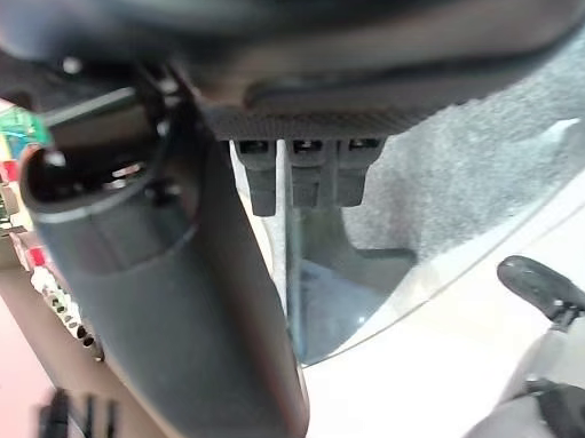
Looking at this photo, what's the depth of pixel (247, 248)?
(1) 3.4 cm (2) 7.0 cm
(2) 7.0 cm
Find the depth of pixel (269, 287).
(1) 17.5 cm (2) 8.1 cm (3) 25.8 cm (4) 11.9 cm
(2) 8.1 cm
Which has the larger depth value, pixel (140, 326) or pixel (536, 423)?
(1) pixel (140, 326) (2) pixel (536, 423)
(2) pixel (536, 423)
